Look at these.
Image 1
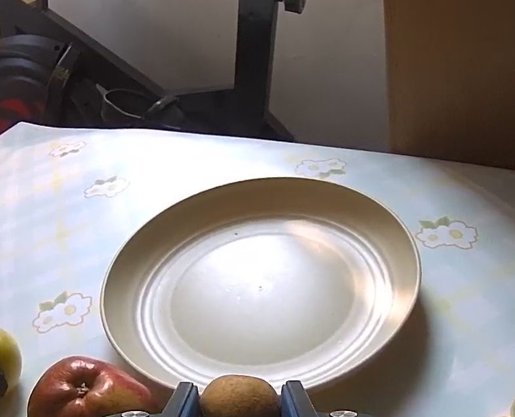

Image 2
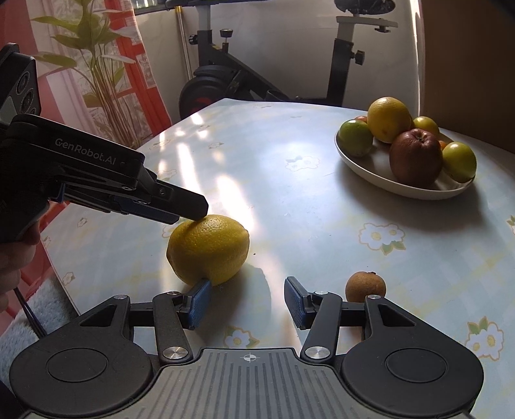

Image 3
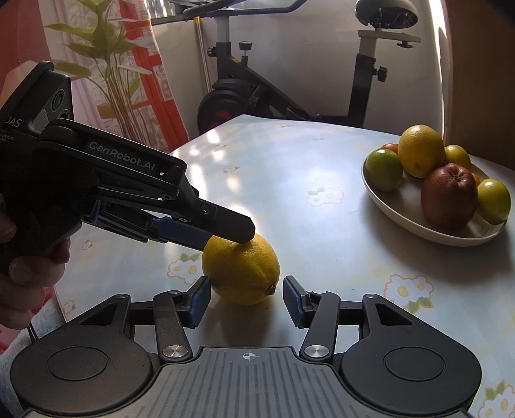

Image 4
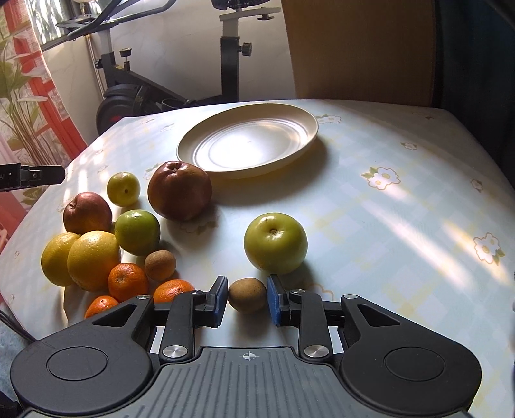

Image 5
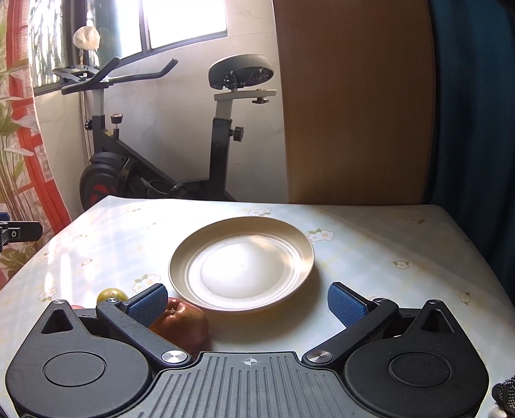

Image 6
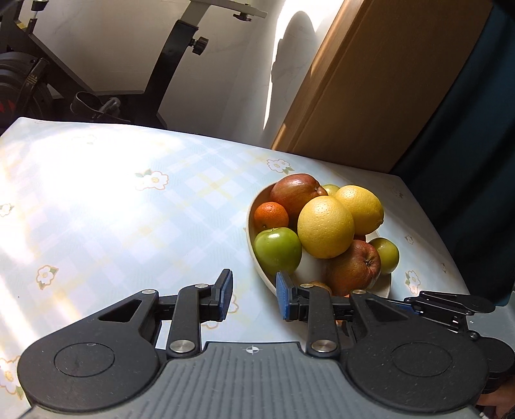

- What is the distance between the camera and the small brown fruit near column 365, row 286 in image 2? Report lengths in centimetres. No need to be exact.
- That's 14cm.
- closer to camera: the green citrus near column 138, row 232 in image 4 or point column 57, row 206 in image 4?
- It looks like the green citrus near column 138, row 232 in image 4 is nearer.
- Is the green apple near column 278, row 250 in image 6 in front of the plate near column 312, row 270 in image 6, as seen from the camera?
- yes
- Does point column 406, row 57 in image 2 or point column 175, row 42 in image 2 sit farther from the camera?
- Point column 175, row 42 in image 2 is farther.
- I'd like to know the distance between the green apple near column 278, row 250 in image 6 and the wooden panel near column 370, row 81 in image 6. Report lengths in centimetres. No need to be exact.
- My estimate is 36cm.
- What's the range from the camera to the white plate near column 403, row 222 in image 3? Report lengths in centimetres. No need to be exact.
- Roughly 18cm.
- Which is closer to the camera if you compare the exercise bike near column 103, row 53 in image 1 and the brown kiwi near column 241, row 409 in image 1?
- The brown kiwi, I think.
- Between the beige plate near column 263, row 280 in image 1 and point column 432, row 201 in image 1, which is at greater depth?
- Farther: point column 432, row 201 in image 1
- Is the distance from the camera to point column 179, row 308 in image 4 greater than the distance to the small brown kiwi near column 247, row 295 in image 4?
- no
